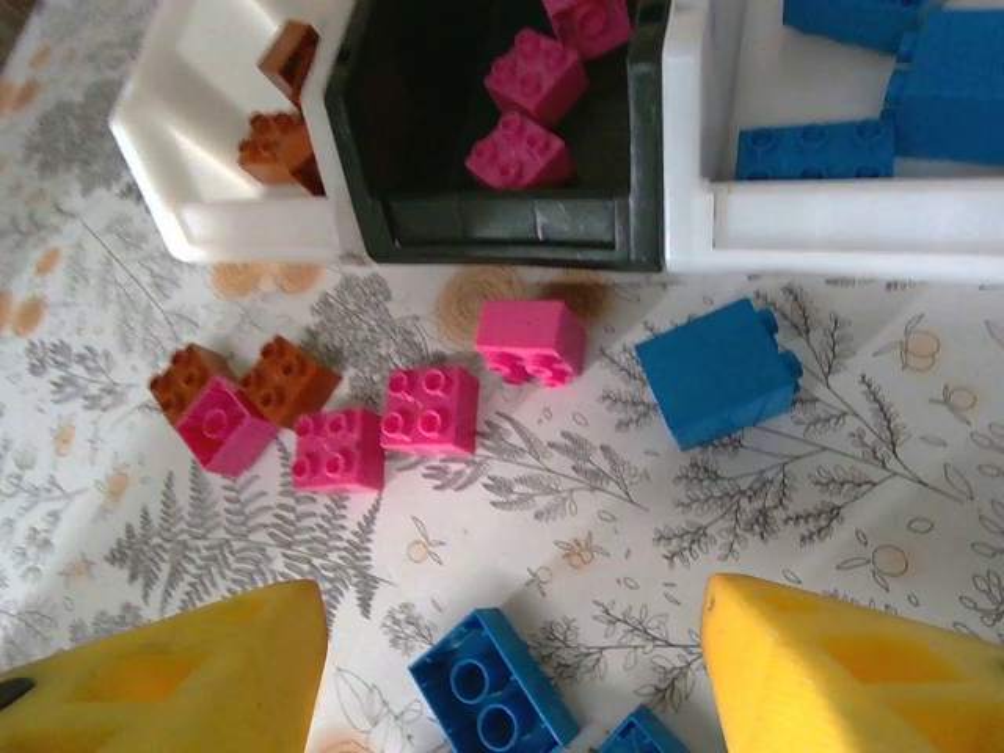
1. Which way do you tap the blue lego @ [716, 369], left or right in this view, to open the gap between it and the pink lego @ [527, 338]?
Right
2. The gripper is over the blue lego @ [716, 369] and must go to the magenta brick @ [339, 454]. Which way across the image should it move, right or left?
Left
3. If something is placed just left of the pink lego @ [527, 338] in the picture, is it on the side of the pink lego @ [527, 338] that faces the magenta brick @ [339, 454]?
Yes
